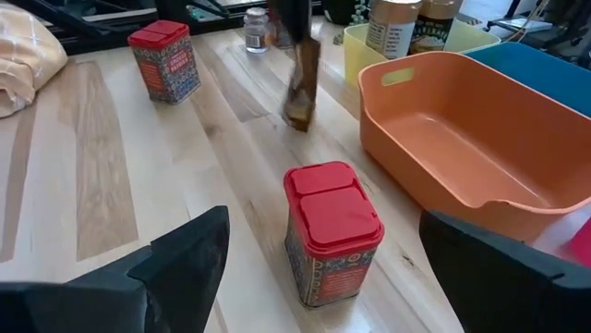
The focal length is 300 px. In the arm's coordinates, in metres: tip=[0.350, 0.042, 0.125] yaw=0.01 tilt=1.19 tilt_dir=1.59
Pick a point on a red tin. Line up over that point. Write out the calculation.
Red tin: at (333, 230)
Where the gripper would land: below the picture
Offset right in the picture ~ 0.006 m
Offset up in the picture ~ 0.026 m
Picture right, in the arm's axes = (cos(yaw), sin(yaw)) = (cos(0.01), sin(0.01)) = (1.000, 0.010)
Picture up, in the arm's axes = (-sin(yaw), cos(yaw)) = (-0.010, 1.000)
Move = offset right * picture right + offset up * picture up = 0.006 * (1.000, 0.010) + 0.026 * (-0.010, 1.000) = (0.006, 0.026) m
Goal = tip + move = (0.350, 0.042) + (0.006, 0.026) = (0.356, 0.068) m
Length of the move = sqrt(0.006**2 + 0.026**2) = 0.027 m
Lined up before moving (within 0.02 m)? 0.027 >= 0.02, so no
